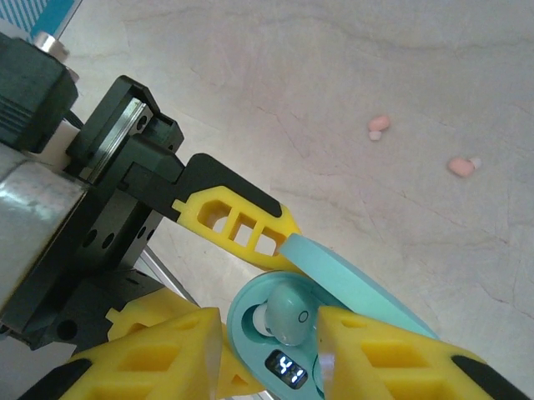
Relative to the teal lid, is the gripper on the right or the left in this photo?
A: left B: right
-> A
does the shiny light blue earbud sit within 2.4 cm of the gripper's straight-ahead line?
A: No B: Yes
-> B
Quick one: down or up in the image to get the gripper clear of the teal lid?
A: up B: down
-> B
